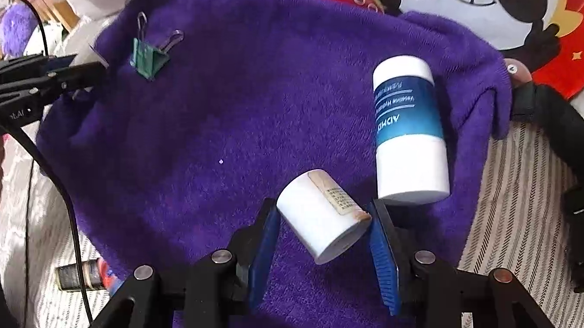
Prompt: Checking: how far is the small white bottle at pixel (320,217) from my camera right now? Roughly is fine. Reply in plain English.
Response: Estimated at 98 millimeters.

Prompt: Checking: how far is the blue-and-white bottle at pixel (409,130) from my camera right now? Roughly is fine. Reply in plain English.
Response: Estimated at 117 millimeters.

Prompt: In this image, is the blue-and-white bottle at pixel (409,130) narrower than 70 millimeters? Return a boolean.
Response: true

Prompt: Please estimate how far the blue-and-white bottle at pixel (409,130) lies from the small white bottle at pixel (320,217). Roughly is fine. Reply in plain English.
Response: I'd say 56 millimeters.

